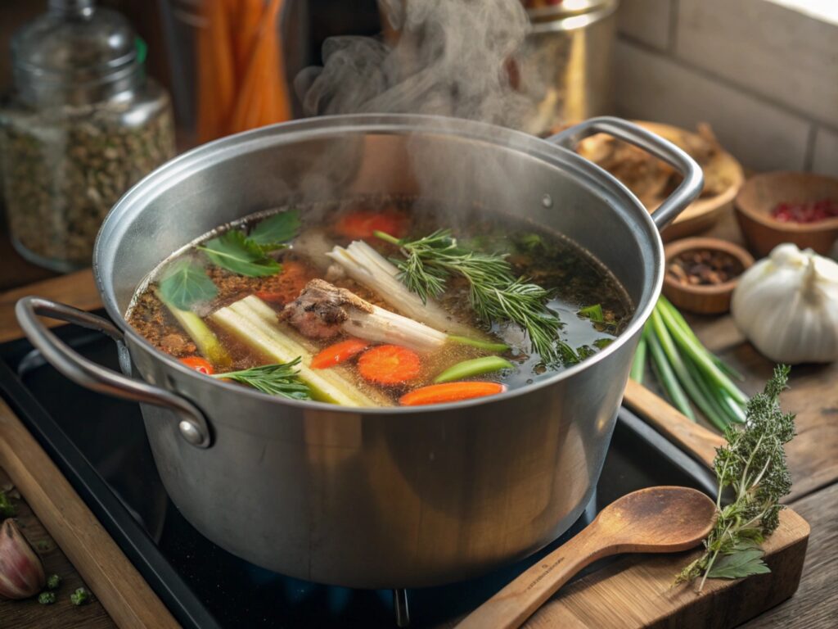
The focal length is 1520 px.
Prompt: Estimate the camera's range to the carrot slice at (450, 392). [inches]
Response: The carrot slice at (450, 392) sits 28.3 in from the camera.

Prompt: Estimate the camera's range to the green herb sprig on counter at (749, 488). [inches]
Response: The green herb sprig on counter at (749, 488) sits 28.1 in from the camera.

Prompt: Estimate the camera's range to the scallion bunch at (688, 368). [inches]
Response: The scallion bunch at (688, 368) sits 33.9 in from the camera.

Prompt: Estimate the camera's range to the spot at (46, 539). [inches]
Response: The spot at (46, 539) sits 29.4 in from the camera.

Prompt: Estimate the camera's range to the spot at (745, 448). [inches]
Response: The spot at (745, 448) sits 28.2 in from the camera.

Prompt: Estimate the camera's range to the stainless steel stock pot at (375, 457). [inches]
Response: The stainless steel stock pot at (375, 457) sits 24.7 in from the camera.

